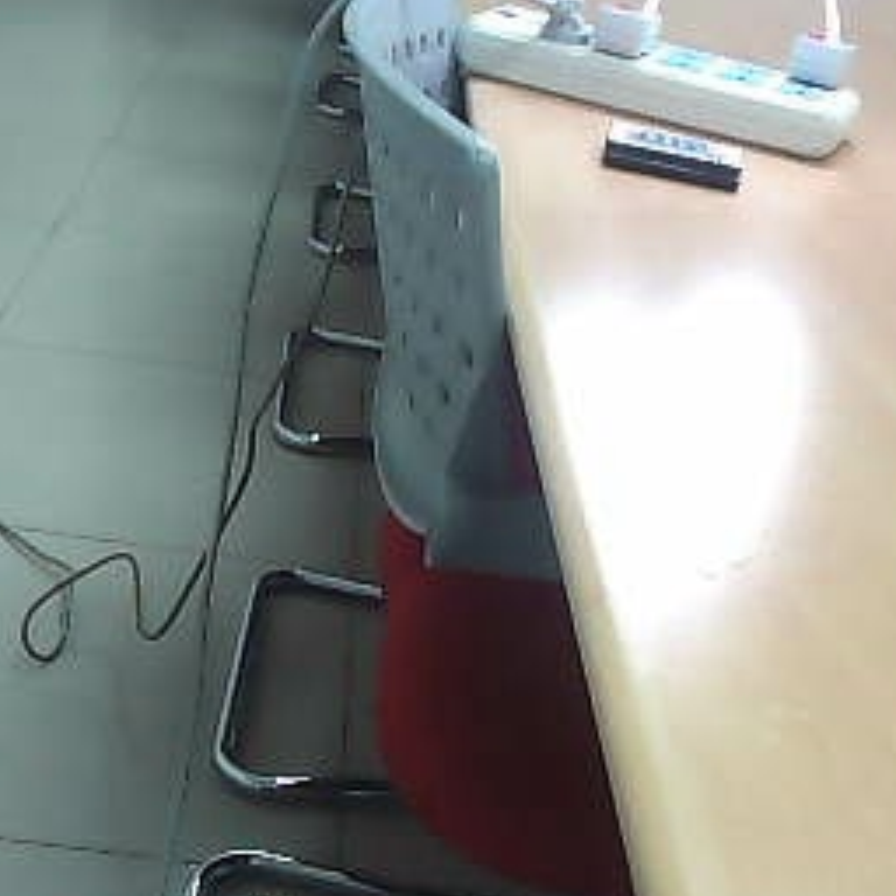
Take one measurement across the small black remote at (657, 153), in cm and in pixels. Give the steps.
Real size ~ 8.1 cm
Endpoints: (607, 142), (741, 171)
Apparent size = sqrt((741 - 607)**2 + (171 - 142)**2) = 137 px
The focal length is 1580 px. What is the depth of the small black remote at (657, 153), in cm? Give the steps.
Distance = focal length * real size / apparent size = 1580 * 8.1 / 137 = 93.4 cm
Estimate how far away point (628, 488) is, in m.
0.55
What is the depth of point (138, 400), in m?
2.33
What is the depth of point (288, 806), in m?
1.56
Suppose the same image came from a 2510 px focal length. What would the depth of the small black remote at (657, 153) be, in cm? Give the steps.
Distance = focal length * real size / apparent size = 2510 * 8.1 / 137 = 148.4 cm
